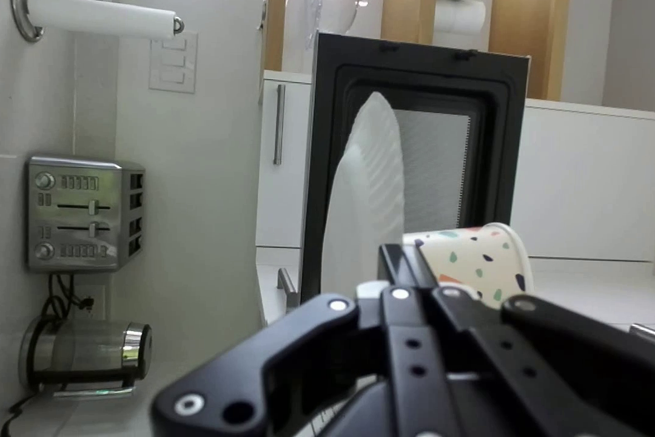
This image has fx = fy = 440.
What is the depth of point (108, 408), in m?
1.029
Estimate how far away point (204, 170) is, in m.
1.268
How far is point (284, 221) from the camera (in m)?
0.998
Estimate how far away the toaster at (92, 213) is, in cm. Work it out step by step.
True size ≈ 24.9 cm
Endpoints: (27, 213), (142, 213)
Apparent size = 142 − 27 = 115 px
Distance = focal length × true size ÷ apparent size = 440 × 24.9 ÷ 115 = 95.3 cm
